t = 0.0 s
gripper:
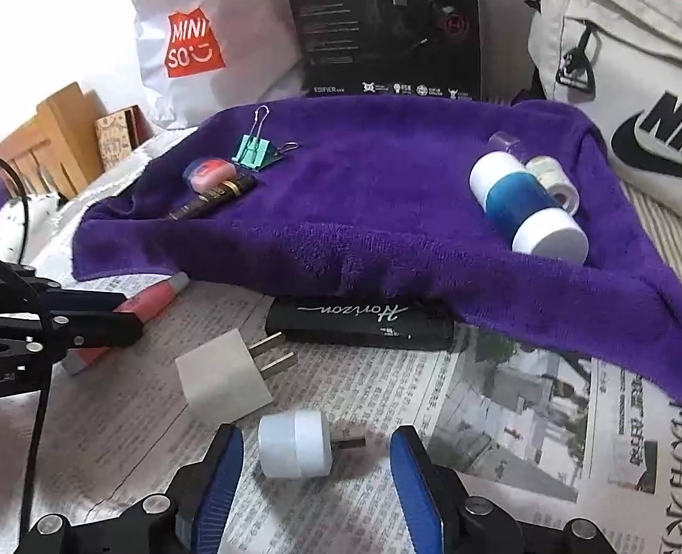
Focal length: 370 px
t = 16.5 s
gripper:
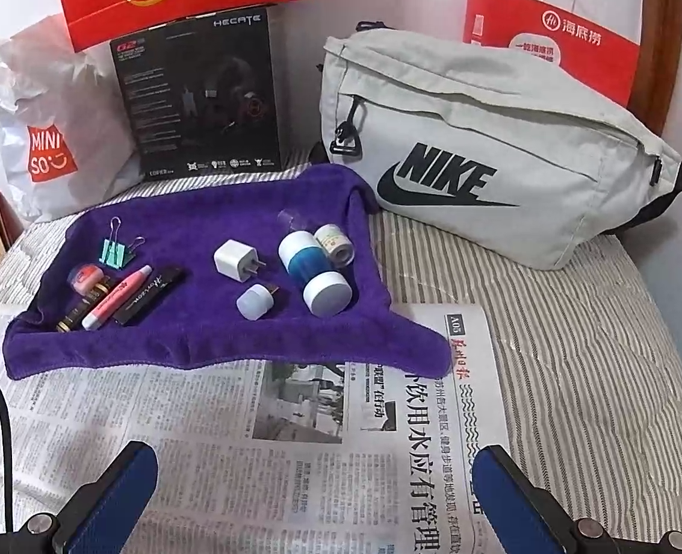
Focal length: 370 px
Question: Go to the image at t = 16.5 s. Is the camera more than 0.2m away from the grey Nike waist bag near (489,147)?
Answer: Yes.

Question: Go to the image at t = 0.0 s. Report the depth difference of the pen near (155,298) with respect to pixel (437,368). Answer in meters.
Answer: Just about 0.041m.

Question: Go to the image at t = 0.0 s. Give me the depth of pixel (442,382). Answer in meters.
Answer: About 0.137m from the camera.

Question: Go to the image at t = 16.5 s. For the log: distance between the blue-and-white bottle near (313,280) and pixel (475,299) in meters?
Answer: Looks like 0.149m.

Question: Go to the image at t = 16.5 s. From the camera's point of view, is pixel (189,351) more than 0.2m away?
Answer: Yes.

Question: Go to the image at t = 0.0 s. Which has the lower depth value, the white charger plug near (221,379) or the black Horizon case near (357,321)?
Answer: The closer one is the white charger plug.

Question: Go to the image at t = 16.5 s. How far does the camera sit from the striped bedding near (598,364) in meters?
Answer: Somewhere near 0.267m.

